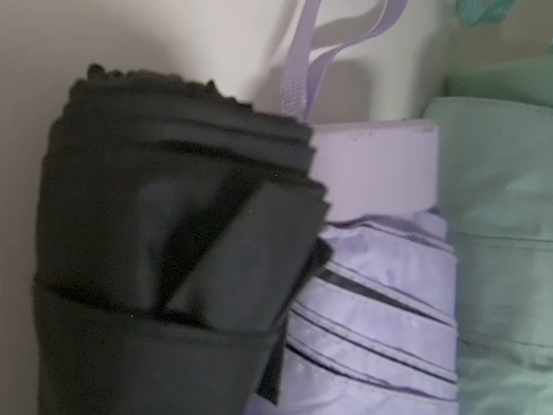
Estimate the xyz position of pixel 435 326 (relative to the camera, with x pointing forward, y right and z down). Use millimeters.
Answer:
(133, 36, 28)

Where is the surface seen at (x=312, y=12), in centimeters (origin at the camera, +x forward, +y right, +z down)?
(13.1, 0.7, -4.8)

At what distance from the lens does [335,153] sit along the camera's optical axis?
11.2cm

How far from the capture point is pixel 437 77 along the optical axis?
0.182 metres

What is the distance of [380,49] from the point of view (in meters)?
0.158

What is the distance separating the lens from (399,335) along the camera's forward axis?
0.126 metres

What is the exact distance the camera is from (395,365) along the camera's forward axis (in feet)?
0.413

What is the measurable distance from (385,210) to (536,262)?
5.6cm

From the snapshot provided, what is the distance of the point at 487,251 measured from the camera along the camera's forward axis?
15.6 cm

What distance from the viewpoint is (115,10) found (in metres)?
0.089

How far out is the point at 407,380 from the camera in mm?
128

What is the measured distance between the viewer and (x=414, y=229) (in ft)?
0.419

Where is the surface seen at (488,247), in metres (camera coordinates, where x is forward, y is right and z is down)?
(0.156, 0.055, 0.011)

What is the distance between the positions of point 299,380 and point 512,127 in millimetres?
90
